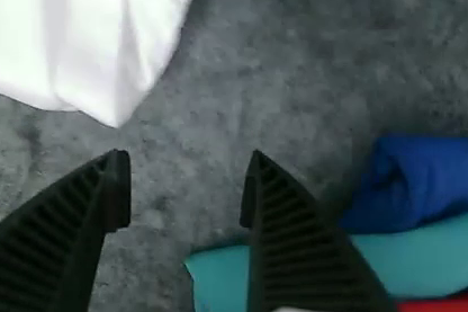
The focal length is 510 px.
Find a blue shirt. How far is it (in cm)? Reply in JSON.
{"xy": [435, 178], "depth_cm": 17.5}
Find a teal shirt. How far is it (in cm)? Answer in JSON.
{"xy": [424, 257], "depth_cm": 17.3}
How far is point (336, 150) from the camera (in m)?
0.21
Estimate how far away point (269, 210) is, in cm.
10.7
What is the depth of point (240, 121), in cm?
20.2
